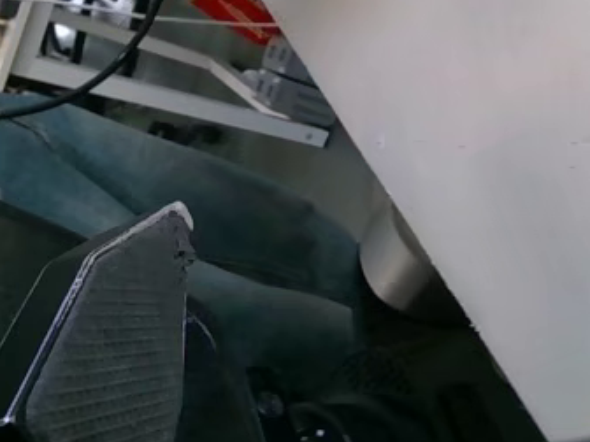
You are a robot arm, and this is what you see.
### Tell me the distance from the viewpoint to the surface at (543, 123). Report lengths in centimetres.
I'd estimate 17.9 cm.

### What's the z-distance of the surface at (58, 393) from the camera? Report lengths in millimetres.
Depth: 75 mm.

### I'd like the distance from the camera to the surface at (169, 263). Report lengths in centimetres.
It's 10.5 cm away.

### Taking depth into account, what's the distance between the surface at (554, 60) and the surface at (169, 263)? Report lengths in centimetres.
roughly 12.4 cm

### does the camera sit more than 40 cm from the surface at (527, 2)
no

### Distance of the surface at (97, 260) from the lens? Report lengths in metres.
Somewhere near 0.088 m.

